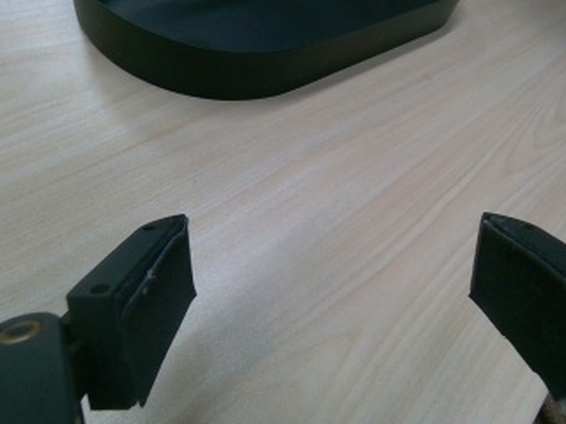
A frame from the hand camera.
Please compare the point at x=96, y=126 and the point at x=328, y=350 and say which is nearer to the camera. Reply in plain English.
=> The point at x=328, y=350, I think.
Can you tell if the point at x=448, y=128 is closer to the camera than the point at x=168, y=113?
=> nope
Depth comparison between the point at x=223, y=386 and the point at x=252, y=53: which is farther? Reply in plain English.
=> The point at x=252, y=53 lies farther out.
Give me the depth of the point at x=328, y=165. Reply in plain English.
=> Somewhere near 0.190 m.
